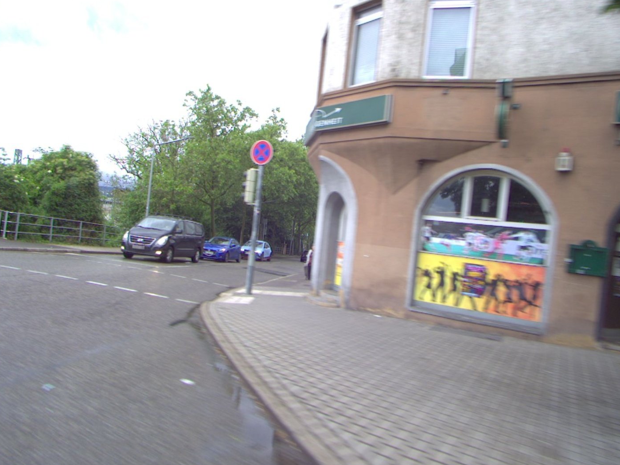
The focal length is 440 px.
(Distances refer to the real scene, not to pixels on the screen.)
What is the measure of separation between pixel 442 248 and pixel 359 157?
2.46 m

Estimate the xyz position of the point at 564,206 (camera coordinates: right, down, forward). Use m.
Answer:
(4.28, -0.42, 7.45)

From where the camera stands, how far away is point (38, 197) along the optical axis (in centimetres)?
2013

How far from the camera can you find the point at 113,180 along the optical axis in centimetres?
3837

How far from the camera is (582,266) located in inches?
287

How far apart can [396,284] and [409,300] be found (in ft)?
1.31

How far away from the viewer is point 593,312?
718cm

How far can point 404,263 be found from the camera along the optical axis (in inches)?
345

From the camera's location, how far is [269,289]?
12.6 m

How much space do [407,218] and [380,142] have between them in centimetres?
154

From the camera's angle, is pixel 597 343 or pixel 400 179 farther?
pixel 400 179

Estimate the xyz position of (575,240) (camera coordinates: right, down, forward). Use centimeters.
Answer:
(440, 13, 735)

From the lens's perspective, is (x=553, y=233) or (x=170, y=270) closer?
(x=553, y=233)

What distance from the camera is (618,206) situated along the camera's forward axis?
708 centimetres

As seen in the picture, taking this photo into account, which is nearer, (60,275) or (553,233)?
(553,233)

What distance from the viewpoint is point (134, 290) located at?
30.8ft

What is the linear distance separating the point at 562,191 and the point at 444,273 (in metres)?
2.43

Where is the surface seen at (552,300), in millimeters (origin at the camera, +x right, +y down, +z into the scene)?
(4098, 1111, 7455)

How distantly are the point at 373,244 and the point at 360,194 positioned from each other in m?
1.07

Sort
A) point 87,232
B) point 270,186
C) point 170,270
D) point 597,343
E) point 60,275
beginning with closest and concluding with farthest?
point 597,343 < point 60,275 < point 170,270 < point 87,232 < point 270,186

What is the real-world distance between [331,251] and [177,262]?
1110 cm

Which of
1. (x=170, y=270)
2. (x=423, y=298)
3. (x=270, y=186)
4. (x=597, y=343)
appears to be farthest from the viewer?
(x=270, y=186)

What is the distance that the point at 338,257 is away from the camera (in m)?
10.6
